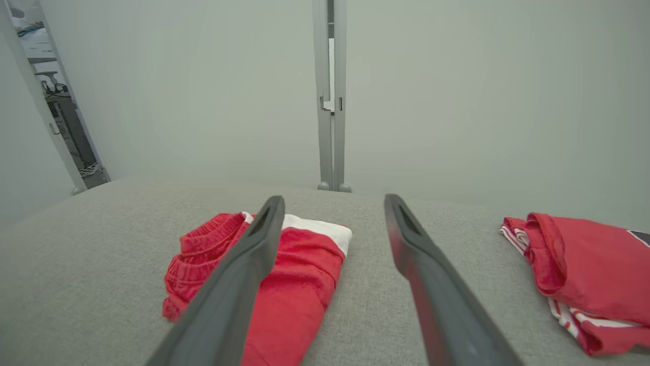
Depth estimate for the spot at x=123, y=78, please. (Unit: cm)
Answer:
83.9 cm
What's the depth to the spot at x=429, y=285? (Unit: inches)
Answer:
2.7 in
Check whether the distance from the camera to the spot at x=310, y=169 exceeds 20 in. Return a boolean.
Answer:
True
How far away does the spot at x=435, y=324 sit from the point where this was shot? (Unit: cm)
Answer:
6.2 cm
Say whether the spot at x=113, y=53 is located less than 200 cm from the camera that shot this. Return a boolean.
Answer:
True
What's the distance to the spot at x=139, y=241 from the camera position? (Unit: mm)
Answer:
350 mm
